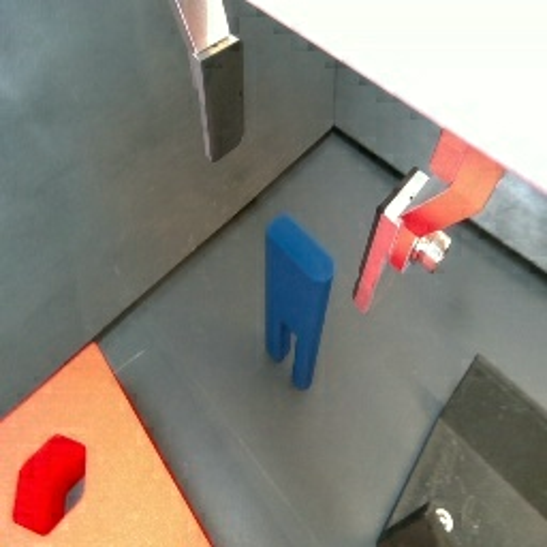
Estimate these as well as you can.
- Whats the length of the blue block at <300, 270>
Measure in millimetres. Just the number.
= 99
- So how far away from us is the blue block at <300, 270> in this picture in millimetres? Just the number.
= 167
